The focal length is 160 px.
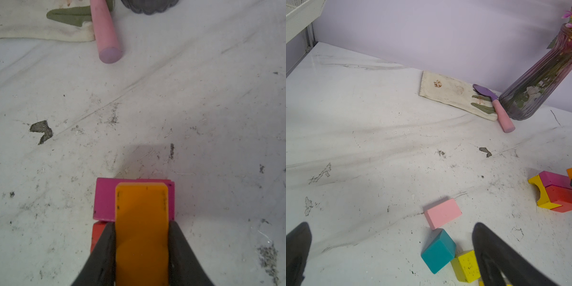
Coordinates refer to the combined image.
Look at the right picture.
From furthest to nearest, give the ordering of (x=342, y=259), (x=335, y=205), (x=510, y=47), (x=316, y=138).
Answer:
(x=510, y=47)
(x=316, y=138)
(x=335, y=205)
(x=342, y=259)

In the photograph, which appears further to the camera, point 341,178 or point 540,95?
point 540,95

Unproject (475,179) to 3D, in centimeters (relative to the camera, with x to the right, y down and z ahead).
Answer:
(9.4, 7.4, 37.8)

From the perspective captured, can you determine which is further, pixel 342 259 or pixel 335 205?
pixel 335 205

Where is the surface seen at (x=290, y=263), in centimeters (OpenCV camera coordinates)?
(-6.6, 5.4, 6.5)

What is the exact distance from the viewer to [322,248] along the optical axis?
0.205 m

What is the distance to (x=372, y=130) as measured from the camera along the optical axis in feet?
1.140

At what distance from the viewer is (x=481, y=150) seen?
17.19 inches

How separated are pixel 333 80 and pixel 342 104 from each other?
0.091 m

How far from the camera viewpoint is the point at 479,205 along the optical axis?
1.133ft

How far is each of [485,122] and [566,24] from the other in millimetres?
247

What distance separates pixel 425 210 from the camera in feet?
0.937

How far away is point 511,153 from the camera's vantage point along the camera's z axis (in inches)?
18.49

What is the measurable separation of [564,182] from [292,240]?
0.477 meters

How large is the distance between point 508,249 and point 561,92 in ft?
2.470

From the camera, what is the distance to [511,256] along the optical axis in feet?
0.257

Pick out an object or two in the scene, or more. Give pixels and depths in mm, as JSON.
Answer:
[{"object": "tower", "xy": [555, 195], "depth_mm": 376}]

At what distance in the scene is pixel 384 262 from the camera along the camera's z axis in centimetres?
22.9
